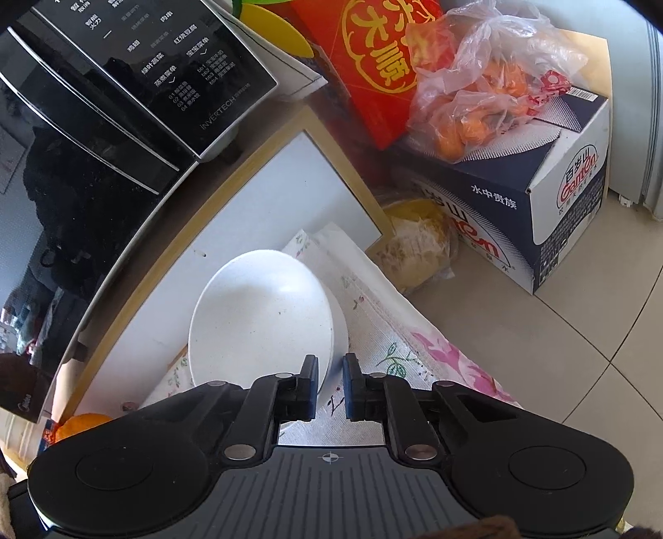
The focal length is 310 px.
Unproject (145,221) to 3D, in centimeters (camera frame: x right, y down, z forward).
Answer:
(-13.3, -4.7, 18.9)

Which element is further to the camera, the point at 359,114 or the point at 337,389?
the point at 359,114

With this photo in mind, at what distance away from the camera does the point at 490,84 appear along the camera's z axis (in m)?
0.257

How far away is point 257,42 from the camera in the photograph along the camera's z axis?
0.184 m

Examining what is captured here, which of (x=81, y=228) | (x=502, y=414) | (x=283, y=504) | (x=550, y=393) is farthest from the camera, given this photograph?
(x=550, y=393)

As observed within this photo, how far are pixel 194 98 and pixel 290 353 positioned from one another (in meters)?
0.170

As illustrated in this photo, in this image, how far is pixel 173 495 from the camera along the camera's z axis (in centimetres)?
4.0

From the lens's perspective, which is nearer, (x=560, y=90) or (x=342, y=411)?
(x=342, y=411)

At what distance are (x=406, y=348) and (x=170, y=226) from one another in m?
0.236

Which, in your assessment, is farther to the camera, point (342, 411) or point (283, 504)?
point (342, 411)

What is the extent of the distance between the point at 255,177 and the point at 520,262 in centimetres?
36.4

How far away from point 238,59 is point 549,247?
1.375 feet

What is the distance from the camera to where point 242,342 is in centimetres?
17.9

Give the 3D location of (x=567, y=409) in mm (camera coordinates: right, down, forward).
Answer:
(333, 173, 318)

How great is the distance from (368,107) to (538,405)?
480mm

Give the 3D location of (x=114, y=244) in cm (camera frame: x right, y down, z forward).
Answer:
(-16.1, -3.2, 18.7)

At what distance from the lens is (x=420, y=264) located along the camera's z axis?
479mm

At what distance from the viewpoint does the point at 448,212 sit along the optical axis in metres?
0.466

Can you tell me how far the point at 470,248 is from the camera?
516 millimetres

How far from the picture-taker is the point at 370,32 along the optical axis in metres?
0.285

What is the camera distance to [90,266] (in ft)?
0.608

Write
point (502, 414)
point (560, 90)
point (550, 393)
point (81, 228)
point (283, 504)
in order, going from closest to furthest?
point (283, 504) → point (502, 414) → point (81, 228) → point (560, 90) → point (550, 393)

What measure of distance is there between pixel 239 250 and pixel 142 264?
0.337ft
